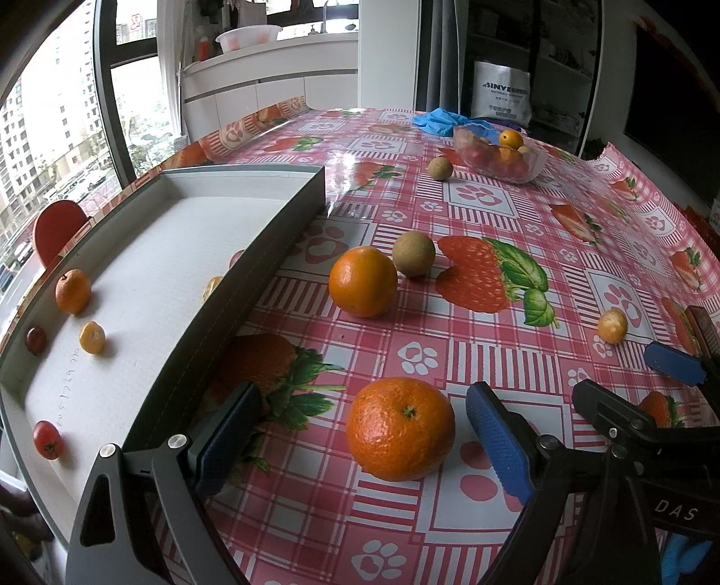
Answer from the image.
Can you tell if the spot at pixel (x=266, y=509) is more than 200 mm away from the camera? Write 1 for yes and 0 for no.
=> 0
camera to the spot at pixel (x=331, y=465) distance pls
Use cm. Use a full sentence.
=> The camera sees the spot at pixel (x=331, y=465) at a depth of 9.9 cm.
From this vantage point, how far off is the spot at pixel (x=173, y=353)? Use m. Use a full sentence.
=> The estimated depth of the spot at pixel (x=173, y=353) from the camera is 0.089 m.
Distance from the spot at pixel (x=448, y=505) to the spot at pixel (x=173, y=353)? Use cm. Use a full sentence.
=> The Euclidean distance from the spot at pixel (x=173, y=353) to the spot at pixel (x=448, y=505) measures 12.4 cm.
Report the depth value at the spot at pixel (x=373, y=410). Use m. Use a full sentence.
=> The spot at pixel (x=373, y=410) appears at a camera distance of 0.086 m.
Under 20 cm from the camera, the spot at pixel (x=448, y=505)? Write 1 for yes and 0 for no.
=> 1
